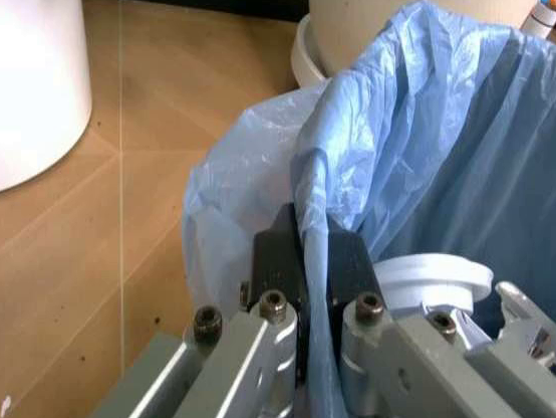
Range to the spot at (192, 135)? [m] Approximately 0.62 metres
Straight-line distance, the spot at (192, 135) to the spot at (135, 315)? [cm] Approximately 30 centimetres
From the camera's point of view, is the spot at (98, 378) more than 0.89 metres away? No
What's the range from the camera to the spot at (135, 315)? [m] Approximately 0.42 metres
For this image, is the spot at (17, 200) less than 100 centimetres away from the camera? Yes
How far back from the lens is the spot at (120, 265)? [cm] Approximately 45 centimetres
